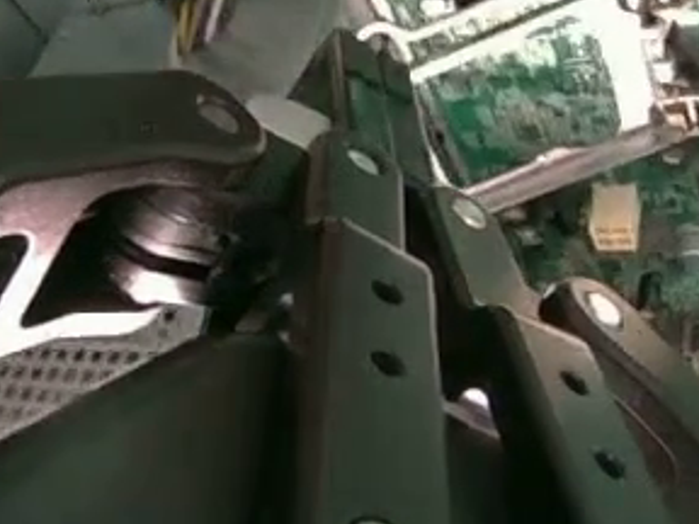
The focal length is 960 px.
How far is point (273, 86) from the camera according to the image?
0.629 feet

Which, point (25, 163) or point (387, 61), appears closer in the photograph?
point (25, 163)

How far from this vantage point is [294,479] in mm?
71

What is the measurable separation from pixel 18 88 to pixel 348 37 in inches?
2.87

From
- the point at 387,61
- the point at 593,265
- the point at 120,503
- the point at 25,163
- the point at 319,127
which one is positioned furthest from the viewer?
the point at 593,265

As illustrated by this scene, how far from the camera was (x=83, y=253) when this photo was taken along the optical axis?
108 mm

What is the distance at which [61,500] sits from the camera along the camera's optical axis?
6.7 centimetres

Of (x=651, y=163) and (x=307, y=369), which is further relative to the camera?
(x=651, y=163)

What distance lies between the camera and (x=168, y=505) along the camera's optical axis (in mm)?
71

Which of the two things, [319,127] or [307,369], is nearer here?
[307,369]

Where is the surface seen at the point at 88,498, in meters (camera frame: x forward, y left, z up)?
(0.068, 0.018, -0.017)

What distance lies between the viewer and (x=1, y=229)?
0.304ft

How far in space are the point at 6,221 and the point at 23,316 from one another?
1.2 cm

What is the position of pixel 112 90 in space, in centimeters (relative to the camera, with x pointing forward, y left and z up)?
(10.8, 2.7, 2.0)

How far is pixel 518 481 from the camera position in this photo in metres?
0.092

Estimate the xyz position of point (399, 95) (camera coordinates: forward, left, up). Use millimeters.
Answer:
(153, -8, 27)

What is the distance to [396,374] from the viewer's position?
0.088 metres

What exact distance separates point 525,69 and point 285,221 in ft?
0.357

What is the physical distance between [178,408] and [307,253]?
0.090ft

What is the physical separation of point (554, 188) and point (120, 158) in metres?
0.137

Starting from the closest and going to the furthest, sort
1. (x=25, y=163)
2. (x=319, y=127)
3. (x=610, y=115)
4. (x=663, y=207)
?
1. (x=25, y=163)
2. (x=319, y=127)
3. (x=610, y=115)
4. (x=663, y=207)

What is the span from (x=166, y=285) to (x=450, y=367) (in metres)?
0.034

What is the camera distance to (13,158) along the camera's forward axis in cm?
9.1
